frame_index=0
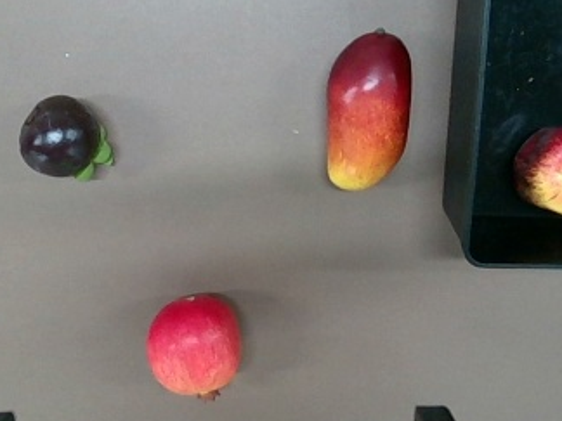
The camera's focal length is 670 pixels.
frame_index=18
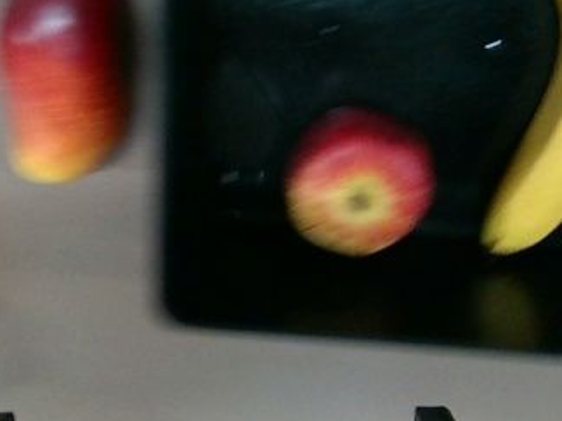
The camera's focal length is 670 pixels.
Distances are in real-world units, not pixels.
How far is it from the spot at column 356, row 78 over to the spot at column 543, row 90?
10 centimetres.

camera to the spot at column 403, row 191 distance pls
32 centimetres.

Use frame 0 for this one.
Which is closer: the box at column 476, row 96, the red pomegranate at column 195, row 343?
The box.

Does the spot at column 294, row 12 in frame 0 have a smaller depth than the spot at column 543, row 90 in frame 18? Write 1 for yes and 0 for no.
0

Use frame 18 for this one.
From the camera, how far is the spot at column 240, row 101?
37 centimetres.

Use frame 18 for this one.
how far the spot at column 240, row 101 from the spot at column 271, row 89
2 centimetres.

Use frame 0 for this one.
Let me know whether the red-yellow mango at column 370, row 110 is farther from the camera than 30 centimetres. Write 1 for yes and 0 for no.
1

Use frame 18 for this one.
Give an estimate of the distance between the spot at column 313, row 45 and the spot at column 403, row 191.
10 centimetres.

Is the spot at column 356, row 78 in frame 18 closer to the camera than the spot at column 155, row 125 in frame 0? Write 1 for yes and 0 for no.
1

